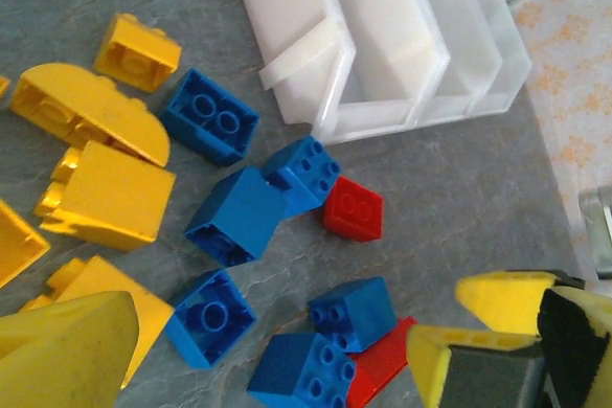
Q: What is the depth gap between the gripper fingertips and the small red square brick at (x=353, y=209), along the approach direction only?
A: 6.5 inches.
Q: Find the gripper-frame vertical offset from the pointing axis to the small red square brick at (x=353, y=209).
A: Down by 3.1 inches.
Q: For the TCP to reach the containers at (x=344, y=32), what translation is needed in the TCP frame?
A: Right by 0.2 inches; up by 1.3 inches; forward by 6.8 inches.
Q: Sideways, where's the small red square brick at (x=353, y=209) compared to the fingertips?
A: Right by 0.5 inches.
